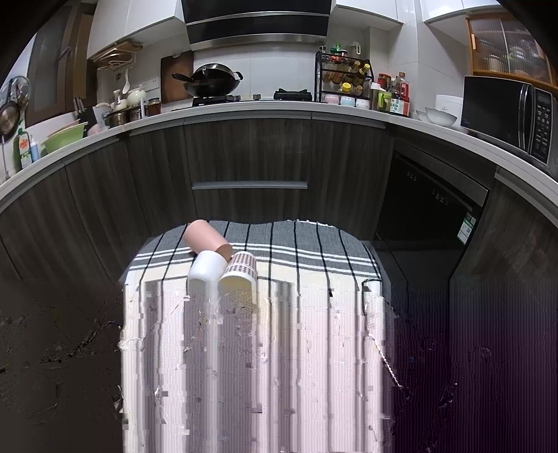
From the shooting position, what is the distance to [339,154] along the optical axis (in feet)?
3.028

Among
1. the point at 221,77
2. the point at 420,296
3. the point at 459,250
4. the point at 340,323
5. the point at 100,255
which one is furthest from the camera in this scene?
the point at 221,77

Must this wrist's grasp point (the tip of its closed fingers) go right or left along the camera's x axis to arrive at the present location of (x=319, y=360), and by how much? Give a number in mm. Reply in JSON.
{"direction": "right", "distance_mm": 57}

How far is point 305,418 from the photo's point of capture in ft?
0.681

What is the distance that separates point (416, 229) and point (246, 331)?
2.395 feet

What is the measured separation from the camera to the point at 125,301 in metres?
0.347

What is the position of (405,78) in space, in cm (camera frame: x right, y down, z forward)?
(62.0, -80.6, 69.6)

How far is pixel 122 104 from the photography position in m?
0.997

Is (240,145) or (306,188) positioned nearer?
(240,145)

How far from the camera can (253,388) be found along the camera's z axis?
0.809 feet

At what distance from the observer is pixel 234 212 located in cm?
111.3

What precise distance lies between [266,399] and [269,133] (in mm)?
950

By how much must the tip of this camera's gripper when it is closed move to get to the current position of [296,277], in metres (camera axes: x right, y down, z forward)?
(0.029, 0.042, 0.306)

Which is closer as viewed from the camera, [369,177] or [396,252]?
[396,252]

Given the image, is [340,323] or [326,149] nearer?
[340,323]

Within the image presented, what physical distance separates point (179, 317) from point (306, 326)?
22.8 centimetres

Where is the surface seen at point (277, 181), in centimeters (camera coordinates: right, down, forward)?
(-2.1, -28.4, 101.5)

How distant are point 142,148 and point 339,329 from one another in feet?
3.882

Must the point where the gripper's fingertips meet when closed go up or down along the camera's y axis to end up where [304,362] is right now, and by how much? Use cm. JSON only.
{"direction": "down", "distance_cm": 14.8}

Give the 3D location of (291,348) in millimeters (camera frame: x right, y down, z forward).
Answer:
(16, 170, 305)

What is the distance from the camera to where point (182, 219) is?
113.7cm

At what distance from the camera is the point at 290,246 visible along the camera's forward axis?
51.9 cm

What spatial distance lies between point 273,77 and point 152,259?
53.39 inches

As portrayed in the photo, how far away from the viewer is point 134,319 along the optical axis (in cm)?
31.8

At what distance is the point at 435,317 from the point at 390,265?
411mm

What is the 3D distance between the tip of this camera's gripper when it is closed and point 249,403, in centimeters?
21.5

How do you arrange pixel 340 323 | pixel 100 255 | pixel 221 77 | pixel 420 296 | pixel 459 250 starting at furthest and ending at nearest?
pixel 221 77 → pixel 100 255 → pixel 420 296 → pixel 459 250 → pixel 340 323
